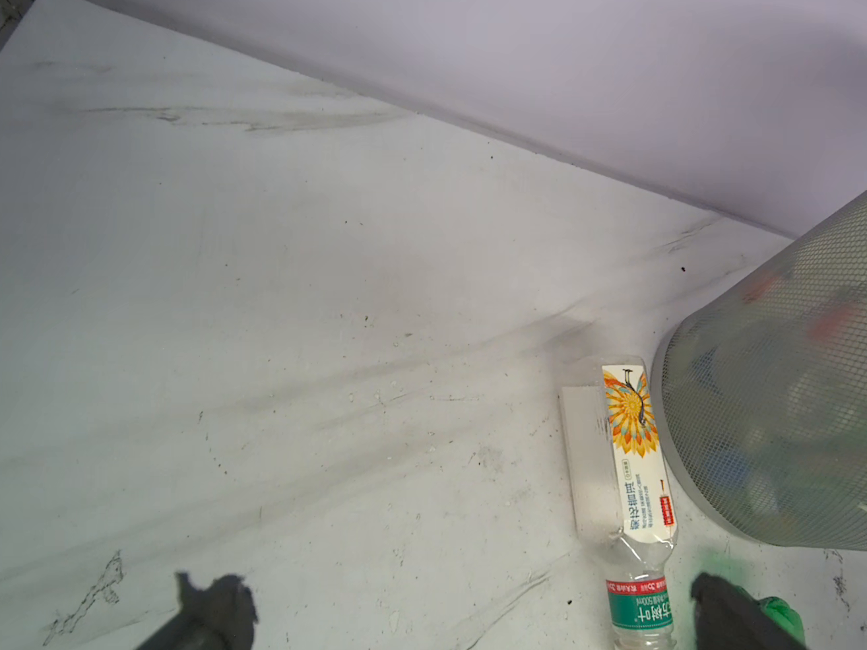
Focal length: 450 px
[request] In this photo, would you say the green-white label at (639, 598) is down or up from the sunflower-labelled bottle?
[reply] down
[request] Is the gripper on the left-hand side of the sunflower label at (630, 414)?
[reply] yes
[request] Assuming the sunflower label at (630, 414) stays put, should the green-white label at (639, 598) be carried down or up in the picture to reach it?
[reply] up
[request] Which side of the frame must the green-white label at (639, 598) be shifted toward so it is in line with the gripper?
[reply] left
